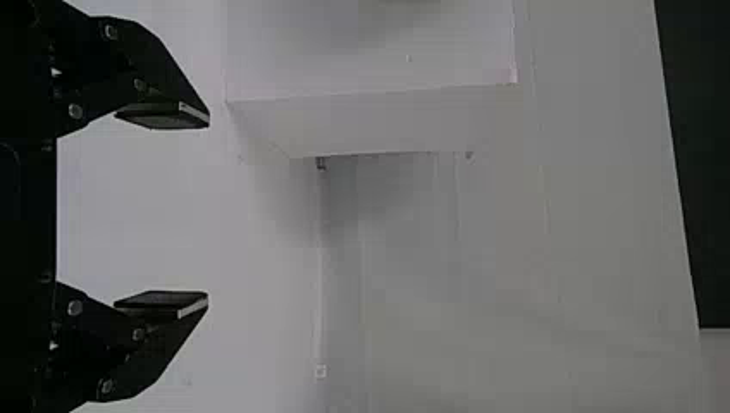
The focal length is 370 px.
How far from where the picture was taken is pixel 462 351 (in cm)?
95.9

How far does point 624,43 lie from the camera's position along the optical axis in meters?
1.055

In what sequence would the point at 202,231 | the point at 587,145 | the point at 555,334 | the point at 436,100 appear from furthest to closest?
the point at 587,145, the point at 555,334, the point at 436,100, the point at 202,231

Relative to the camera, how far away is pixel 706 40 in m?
1.066

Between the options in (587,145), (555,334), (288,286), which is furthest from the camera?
(587,145)

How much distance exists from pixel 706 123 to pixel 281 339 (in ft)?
4.151

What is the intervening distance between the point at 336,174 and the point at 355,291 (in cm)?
33.1

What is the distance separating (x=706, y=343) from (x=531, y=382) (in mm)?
483

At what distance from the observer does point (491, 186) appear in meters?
1.017

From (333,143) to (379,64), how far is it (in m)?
0.231

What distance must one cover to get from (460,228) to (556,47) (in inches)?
23.80

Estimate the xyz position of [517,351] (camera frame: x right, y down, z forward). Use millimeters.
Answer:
(385, 364, 946)

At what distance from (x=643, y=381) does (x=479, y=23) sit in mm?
959

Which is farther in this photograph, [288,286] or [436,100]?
[288,286]

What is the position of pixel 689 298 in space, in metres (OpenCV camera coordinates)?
(0.821, 0.226, 0.935)

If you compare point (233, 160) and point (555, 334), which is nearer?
point (233, 160)

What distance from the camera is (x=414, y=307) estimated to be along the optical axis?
38.83 inches

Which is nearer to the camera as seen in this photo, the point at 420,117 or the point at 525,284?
the point at 420,117

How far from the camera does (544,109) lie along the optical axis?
104.0 centimetres

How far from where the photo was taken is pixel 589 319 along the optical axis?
94.4cm

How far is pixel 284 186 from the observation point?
77.3 cm

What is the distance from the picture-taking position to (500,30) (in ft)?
1.592

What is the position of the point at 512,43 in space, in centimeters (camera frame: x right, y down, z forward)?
(18.9, -21.7, 48.1)
